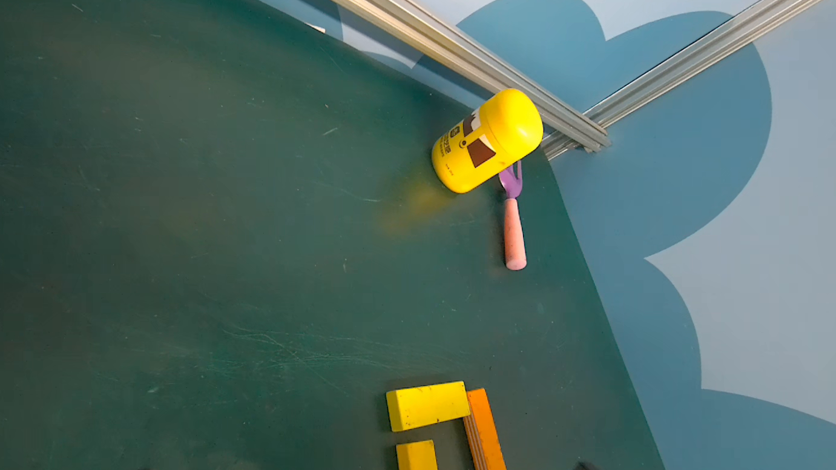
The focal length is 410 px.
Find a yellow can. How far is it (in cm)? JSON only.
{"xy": [495, 136], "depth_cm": 42.5}
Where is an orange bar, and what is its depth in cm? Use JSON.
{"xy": [479, 424], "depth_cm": 36.5}
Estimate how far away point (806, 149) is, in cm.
54.5
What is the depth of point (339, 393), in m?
0.299
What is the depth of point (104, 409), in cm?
20.8
